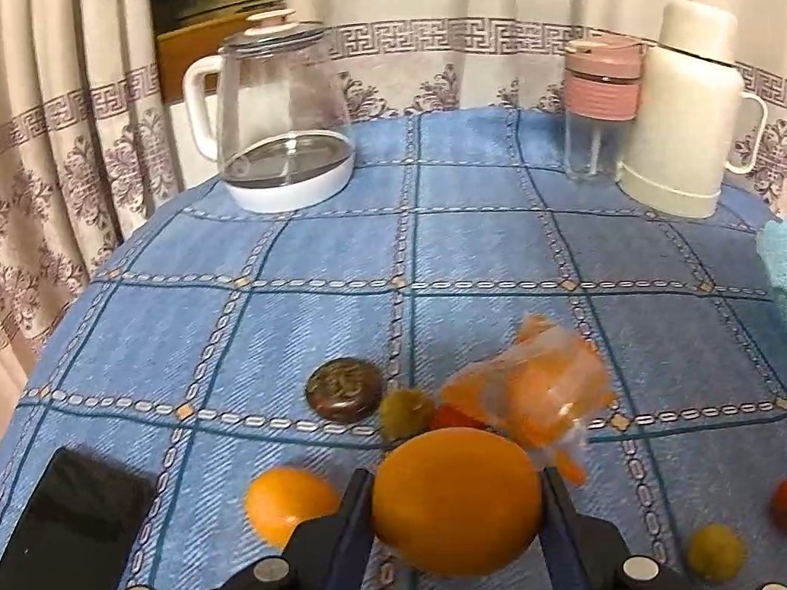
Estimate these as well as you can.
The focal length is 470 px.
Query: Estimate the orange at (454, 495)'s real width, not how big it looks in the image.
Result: 0.039m
